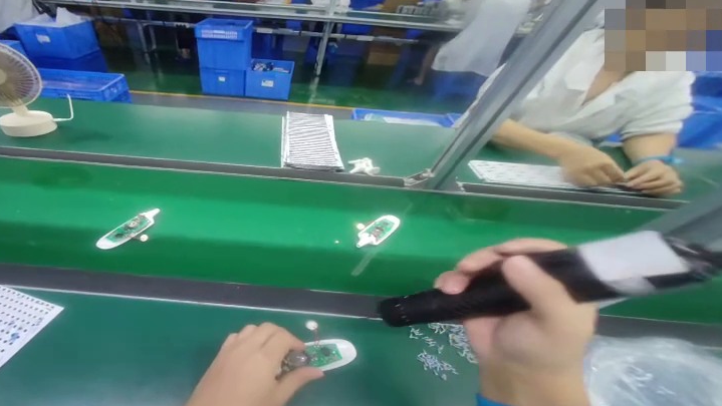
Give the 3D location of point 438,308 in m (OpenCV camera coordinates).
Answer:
(0.060, 0.118, 0.284)

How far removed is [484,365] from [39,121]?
954 mm

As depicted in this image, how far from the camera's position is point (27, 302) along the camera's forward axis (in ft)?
0.859

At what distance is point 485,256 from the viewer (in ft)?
0.840

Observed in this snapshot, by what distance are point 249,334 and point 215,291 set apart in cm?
10.1

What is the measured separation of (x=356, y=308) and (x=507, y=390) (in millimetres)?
188

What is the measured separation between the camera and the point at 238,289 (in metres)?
0.363

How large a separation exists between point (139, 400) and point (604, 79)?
1238 millimetres

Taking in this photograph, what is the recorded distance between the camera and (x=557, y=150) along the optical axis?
0.869 meters

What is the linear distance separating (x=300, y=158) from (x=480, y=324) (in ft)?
1.698

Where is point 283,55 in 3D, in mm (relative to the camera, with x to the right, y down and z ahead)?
(-1045, -2609, 4181)

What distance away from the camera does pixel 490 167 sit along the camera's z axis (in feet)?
2.741

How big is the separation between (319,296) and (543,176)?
2.192 feet

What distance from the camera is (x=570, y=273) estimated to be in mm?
226

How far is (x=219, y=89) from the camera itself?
2825 millimetres

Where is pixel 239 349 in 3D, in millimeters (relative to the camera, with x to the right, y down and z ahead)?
(-111, 183, 261)

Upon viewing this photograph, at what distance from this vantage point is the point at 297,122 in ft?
2.605

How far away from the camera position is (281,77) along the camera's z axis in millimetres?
2812
